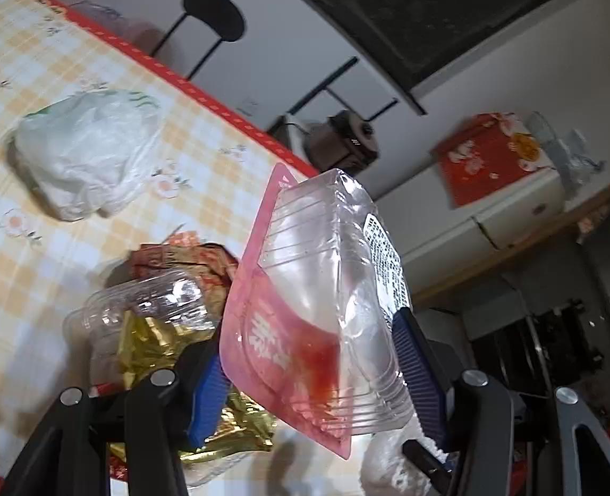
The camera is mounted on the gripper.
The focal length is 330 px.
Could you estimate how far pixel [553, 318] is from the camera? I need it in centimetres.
~278.1 centimetres
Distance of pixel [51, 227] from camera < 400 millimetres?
yes
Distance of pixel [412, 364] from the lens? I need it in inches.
~3.8 inches
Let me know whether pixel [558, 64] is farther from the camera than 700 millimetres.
yes
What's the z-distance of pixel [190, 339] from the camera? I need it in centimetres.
~23.5 centimetres
